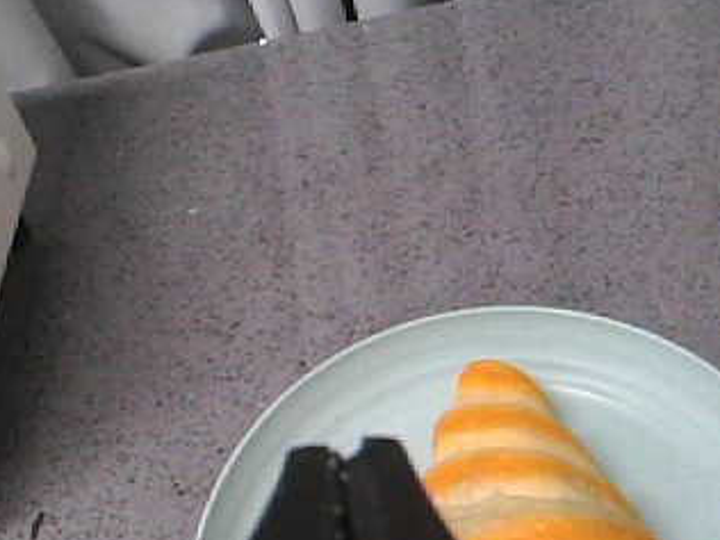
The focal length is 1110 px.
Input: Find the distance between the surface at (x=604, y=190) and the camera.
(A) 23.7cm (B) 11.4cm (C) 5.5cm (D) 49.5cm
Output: (D) 49.5cm
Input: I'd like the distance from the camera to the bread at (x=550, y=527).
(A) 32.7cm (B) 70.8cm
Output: (A) 32.7cm
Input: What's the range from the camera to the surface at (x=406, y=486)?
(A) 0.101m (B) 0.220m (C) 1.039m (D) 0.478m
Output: (A) 0.101m
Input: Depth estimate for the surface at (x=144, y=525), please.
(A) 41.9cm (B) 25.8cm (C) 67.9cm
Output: (A) 41.9cm
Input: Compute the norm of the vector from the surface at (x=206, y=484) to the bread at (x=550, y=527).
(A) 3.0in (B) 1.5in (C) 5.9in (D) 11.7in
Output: (C) 5.9in
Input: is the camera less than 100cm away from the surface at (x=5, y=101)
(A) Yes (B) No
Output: (A) Yes
